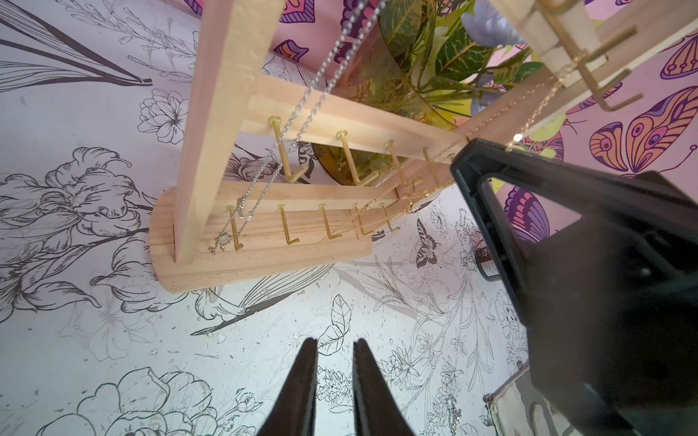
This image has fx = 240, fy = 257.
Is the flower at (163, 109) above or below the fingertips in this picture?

In the picture, the flower at (163, 109) is above the fingertips.

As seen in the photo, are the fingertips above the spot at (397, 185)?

No.

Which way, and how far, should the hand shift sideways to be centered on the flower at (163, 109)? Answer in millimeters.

Roughly 185 mm to the left.

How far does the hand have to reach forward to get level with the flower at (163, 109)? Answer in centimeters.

Estimated 21.8 cm.

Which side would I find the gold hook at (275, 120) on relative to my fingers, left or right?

Left, I think.

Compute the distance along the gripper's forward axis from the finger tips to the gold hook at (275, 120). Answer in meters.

That'd be 0.056 m.

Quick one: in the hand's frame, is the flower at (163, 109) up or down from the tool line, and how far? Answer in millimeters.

Move 63 mm up.

